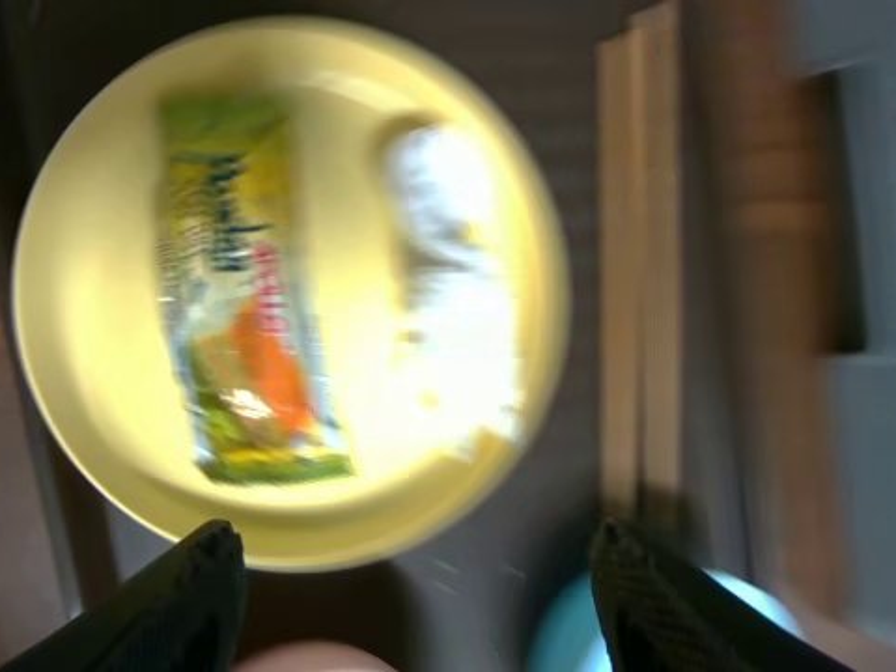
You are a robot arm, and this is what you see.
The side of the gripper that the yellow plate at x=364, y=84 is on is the left.
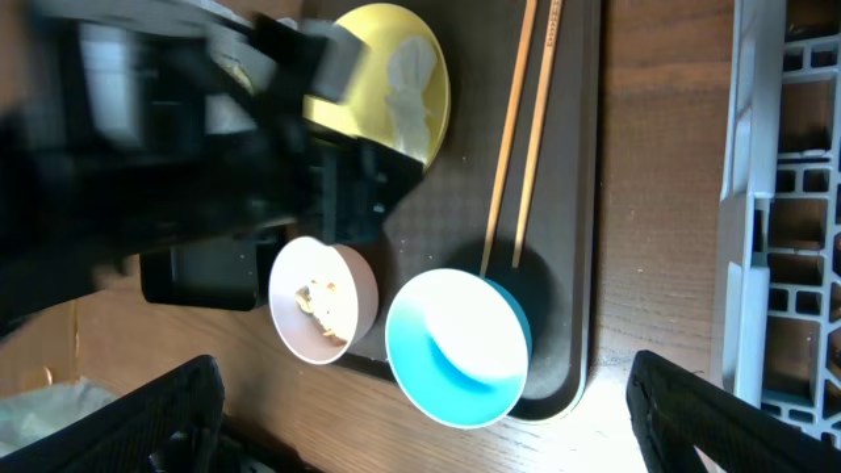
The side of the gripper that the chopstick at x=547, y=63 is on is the right.
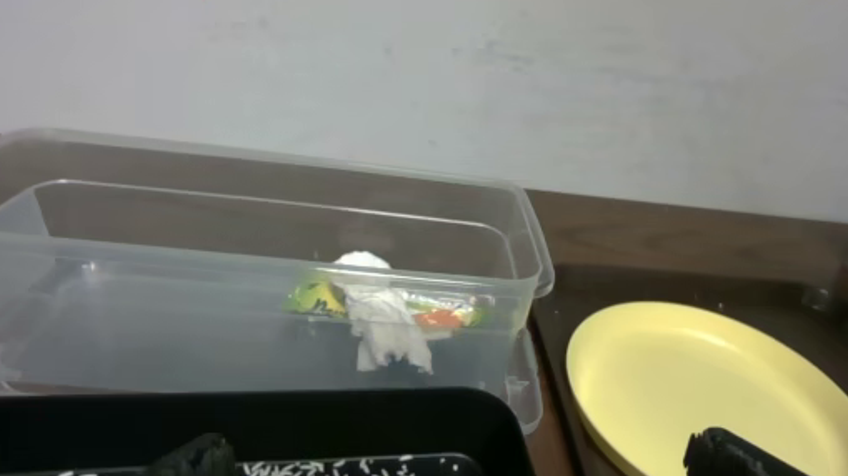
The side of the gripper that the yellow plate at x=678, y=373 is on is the right.
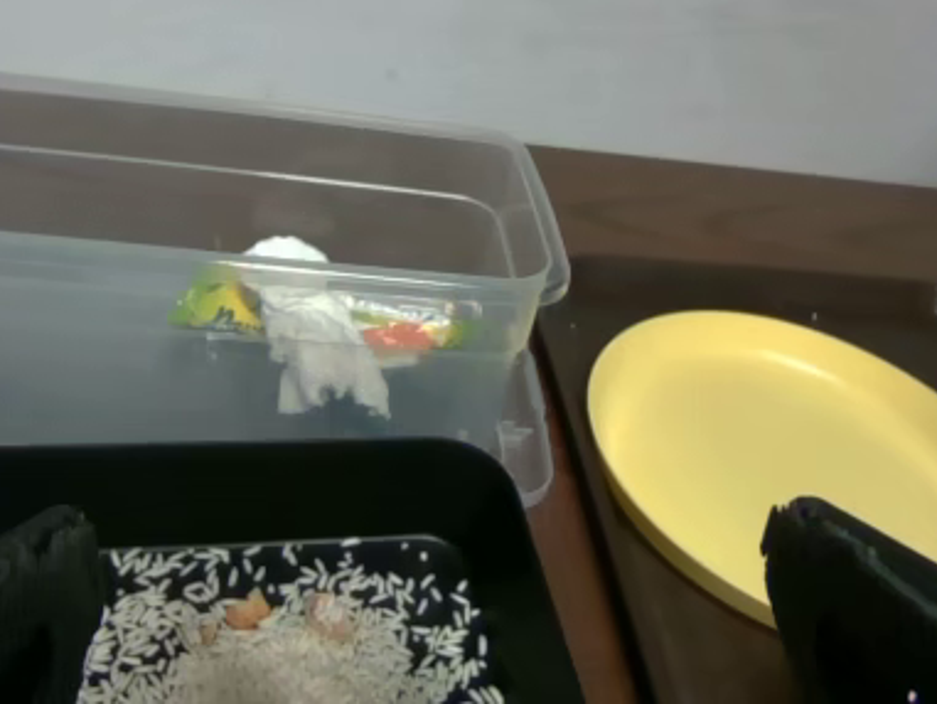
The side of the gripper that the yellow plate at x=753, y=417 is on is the right.
